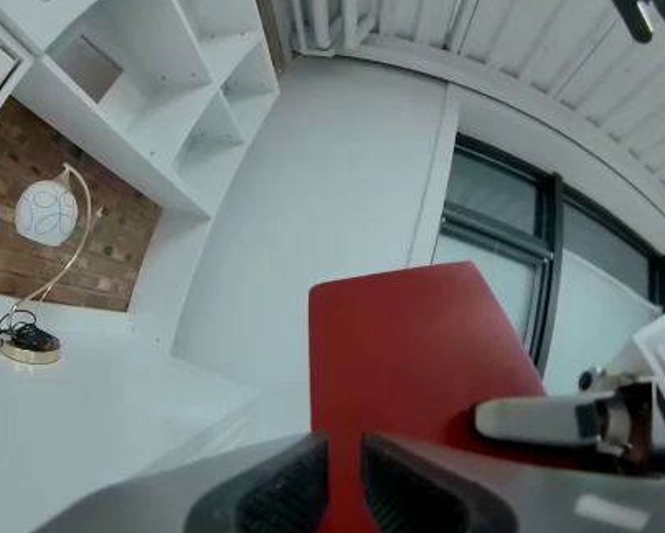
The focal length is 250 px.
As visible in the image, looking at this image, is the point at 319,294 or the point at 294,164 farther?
the point at 294,164

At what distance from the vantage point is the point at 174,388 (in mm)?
519

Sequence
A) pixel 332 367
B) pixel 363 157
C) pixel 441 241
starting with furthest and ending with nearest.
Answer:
pixel 441 241
pixel 363 157
pixel 332 367

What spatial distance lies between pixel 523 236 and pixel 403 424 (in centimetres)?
178.9

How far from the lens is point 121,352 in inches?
23.01

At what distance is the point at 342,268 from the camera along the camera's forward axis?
1128mm

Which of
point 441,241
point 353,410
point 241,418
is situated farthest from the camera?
point 441,241

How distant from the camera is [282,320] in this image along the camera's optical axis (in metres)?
1.07

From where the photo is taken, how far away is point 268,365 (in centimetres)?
101.8

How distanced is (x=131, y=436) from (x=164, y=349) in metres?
0.54

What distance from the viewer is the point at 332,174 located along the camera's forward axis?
1.27m

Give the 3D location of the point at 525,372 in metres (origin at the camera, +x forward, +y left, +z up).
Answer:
(0.137, -0.137, -0.070)

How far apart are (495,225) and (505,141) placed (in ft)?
2.45

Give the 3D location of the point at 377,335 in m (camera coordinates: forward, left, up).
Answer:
(0.188, -0.035, -0.055)

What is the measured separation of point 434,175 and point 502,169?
1.01 metres

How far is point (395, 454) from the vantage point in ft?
0.26

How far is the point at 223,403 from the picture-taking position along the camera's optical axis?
548 millimetres

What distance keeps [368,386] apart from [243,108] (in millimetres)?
1208

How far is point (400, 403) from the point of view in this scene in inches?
5.69

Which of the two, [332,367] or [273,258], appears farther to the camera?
[273,258]

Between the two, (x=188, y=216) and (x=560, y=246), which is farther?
(x=560, y=246)

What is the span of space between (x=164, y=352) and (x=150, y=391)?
339mm

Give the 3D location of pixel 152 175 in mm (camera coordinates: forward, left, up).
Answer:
(616, 504, 272)
